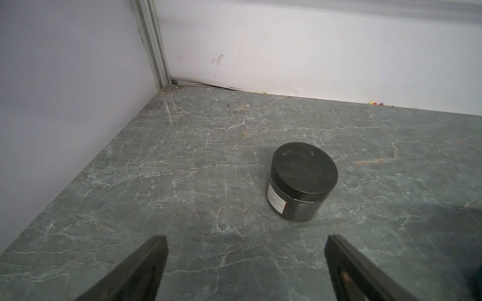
With the gripper as reference, the black jar sits to the right.
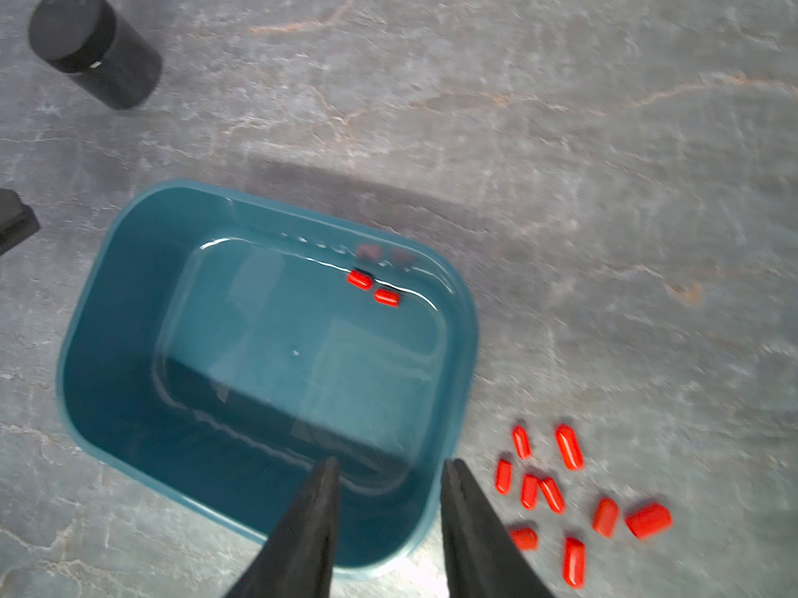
With the gripper as reference, the storage box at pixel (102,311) sits to the left.
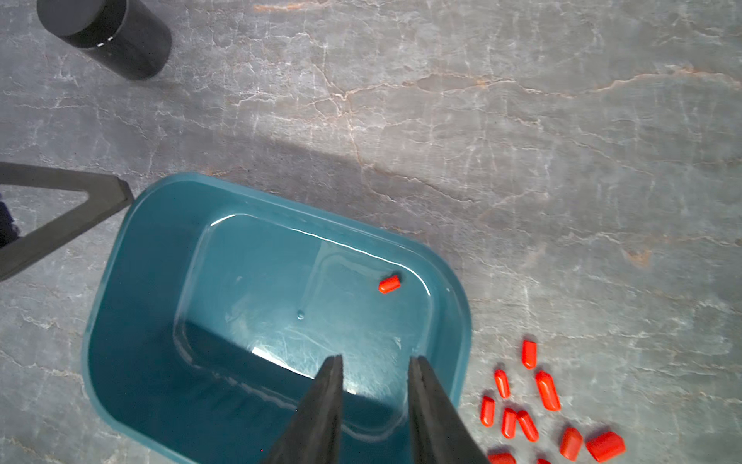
With the gripper as reference, the black cylindrical cup at pixel (109,35) sits to the left.
